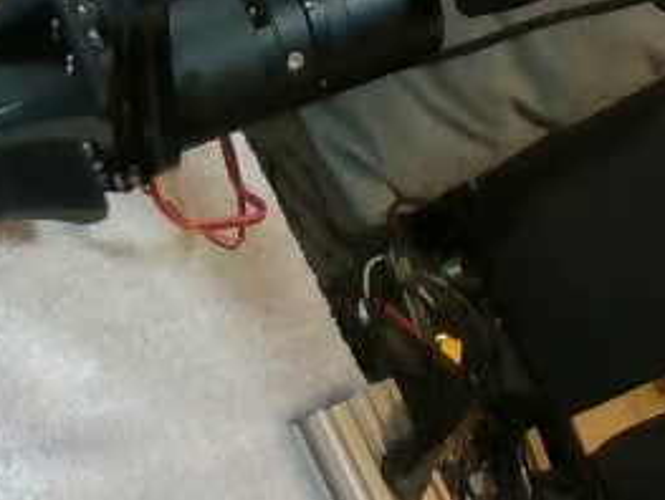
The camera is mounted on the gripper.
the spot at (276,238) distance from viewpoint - 0.69 m.
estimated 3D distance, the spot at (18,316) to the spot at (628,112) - 0.92 m.
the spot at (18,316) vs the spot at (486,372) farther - The spot at (486,372).
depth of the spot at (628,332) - 1.41 m.
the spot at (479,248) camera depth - 1.42 m.
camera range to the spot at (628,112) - 1.35 m.
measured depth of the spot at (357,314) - 1.21 m.
